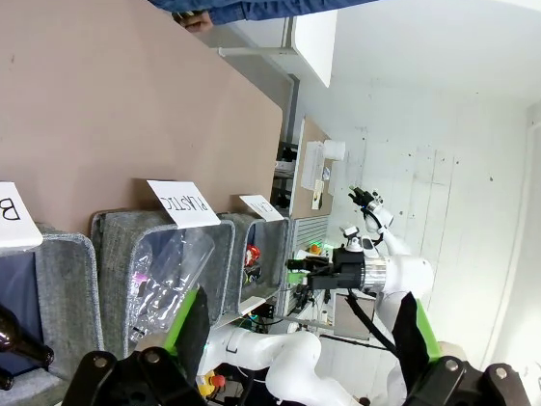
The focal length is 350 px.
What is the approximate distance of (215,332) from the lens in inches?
38.21

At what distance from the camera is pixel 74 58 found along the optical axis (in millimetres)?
386

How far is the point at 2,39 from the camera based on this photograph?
278mm

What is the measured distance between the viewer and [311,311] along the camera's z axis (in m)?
2.56

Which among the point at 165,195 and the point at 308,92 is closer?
the point at 165,195

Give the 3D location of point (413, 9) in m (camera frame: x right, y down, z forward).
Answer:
(0.953, -1.320, 1.982)

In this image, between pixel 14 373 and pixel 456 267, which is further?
pixel 456 267

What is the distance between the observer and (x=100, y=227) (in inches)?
18.41

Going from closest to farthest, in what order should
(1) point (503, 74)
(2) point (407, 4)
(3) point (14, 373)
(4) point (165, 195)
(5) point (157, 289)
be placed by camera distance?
(3) point (14, 373) → (4) point (165, 195) → (5) point (157, 289) → (2) point (407, 4) → (1) point (503, 74)

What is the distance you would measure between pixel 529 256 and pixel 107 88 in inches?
136.31

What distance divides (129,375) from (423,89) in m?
3.87

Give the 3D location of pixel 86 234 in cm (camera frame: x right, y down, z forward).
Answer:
(-26.8, 4.4, 46.0)

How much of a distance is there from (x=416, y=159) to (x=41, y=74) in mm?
3534

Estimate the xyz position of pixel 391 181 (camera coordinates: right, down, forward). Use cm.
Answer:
(124.7, -22.6, 348.4)

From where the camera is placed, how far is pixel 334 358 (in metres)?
3.46

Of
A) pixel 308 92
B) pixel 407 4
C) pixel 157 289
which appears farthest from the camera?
pixel 308 92

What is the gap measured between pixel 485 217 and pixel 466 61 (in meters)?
1.58

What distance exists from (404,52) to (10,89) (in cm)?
297.2

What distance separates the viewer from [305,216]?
221.8 centimetres

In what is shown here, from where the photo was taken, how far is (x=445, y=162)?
3.27 m

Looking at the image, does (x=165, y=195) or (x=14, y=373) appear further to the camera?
(x=165, y=195)

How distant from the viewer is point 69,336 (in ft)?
1.29

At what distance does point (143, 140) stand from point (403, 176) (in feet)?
10.81
